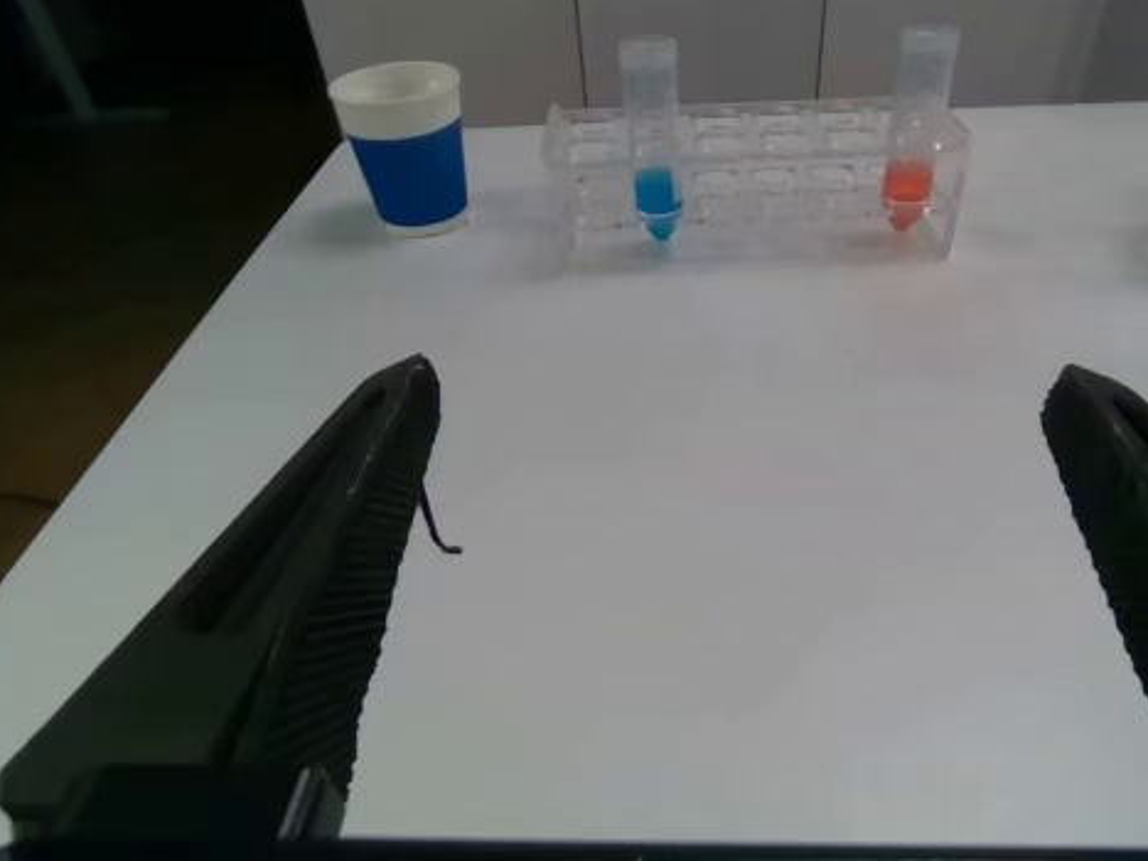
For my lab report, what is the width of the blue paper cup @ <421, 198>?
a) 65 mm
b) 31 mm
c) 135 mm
a)
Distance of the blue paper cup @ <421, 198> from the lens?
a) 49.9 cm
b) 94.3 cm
a)
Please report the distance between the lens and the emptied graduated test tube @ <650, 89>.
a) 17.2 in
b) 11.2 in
a)
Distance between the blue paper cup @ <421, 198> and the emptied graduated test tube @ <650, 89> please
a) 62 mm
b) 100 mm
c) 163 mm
c)
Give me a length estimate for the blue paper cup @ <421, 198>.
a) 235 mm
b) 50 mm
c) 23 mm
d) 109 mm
d)
